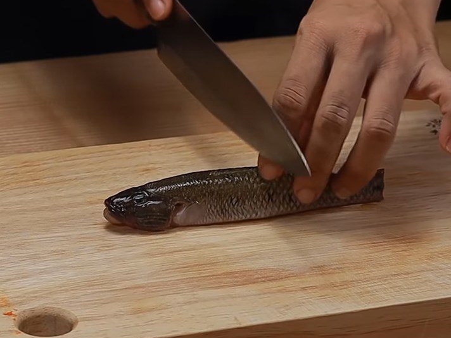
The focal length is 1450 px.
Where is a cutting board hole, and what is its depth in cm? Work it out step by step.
Pixel: (46, 321)
Edge pixels: (17, 322), (76, 321)
Size in pixels = √((76 − 17)² + (322 − 321)²) = 59 px
Real size ≈ 3.0 cm
Depth = focal length × real size ÷ size in pixels = 1450 × 3.0 ÷ 59 = 73.7 cm
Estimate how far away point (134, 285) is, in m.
0.75
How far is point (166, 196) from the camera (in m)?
0.81
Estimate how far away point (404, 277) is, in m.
0.77
